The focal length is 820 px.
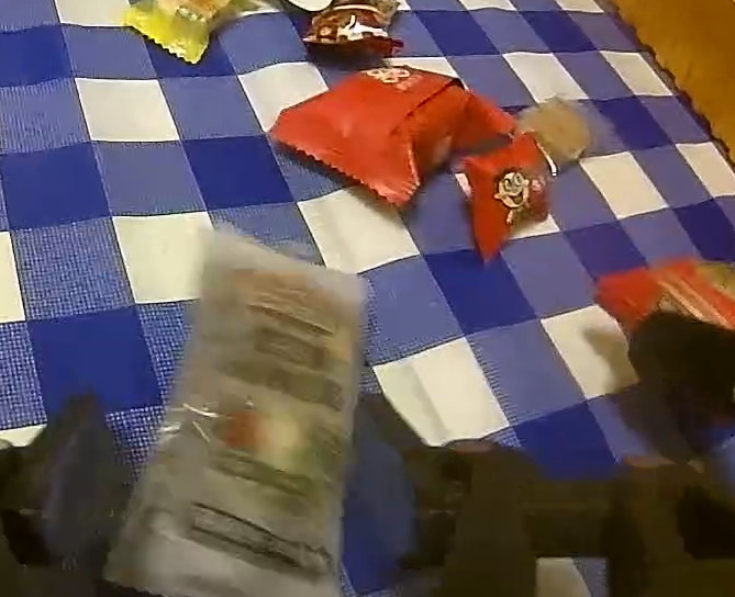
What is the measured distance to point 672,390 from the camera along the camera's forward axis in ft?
0.61

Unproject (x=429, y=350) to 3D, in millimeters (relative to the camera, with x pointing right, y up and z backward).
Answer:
(16, -14, -218)

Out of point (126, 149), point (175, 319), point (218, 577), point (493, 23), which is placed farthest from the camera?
point (493, 23)

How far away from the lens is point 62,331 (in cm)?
18.5

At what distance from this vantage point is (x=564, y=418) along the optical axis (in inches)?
8.57

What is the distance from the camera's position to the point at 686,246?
0.905 ft

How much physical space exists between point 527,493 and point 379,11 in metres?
0.23

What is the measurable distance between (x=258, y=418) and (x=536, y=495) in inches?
2.57

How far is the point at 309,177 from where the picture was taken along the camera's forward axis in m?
0.24

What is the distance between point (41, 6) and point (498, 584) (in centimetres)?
24.7

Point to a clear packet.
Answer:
(244,439)

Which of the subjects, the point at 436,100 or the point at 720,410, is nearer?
the point at 720,410

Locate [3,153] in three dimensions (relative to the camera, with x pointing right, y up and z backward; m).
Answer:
(-0.101, 0.040, -0.209)

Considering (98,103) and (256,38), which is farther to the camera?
(256,38)

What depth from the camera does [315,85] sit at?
10.42 inches

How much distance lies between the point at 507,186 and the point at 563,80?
0.10 m

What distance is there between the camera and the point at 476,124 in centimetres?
25.2

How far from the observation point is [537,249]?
25.2 centimetres
